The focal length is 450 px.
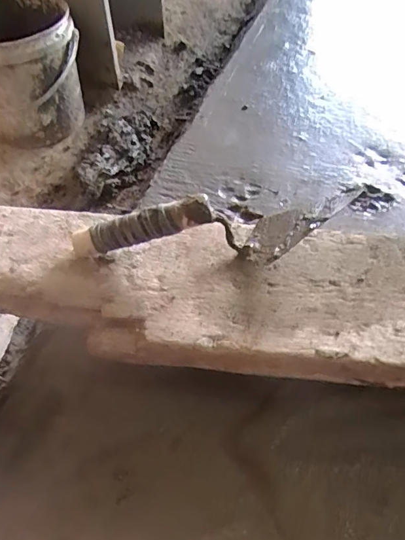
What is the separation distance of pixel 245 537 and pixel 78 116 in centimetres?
77.0

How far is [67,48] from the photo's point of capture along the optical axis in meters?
0.781

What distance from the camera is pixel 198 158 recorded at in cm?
69.3

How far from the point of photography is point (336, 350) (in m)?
0.384

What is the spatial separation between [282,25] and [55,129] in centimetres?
60.7

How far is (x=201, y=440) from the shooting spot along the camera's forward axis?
1.355 feet

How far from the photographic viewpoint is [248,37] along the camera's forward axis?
1027 millimetres

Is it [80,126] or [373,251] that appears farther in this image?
[80,126]

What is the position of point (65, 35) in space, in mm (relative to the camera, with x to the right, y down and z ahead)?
(-233, -399, 770)

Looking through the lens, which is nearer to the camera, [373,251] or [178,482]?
[178,482]

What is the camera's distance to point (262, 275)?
441 millimetres

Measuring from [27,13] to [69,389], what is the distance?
74.4 cm

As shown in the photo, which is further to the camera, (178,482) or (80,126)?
(80,126)

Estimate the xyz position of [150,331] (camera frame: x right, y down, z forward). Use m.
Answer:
(-0.047, 0.055, 0.401)

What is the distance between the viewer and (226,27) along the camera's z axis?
1.204m

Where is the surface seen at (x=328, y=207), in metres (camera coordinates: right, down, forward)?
(0.121, -0.061, 0.430)

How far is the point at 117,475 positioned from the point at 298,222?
0.291 m

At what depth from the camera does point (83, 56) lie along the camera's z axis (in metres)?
0.909

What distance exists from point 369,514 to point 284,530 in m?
0.074

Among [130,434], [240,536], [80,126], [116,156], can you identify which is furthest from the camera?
[80,126]

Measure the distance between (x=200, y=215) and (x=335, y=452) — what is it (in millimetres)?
251

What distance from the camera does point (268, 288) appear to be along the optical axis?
0.432 m

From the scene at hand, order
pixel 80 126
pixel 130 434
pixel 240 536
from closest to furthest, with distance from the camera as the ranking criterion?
pixel 240 536 < pixel 130 434 < pixel 80 126
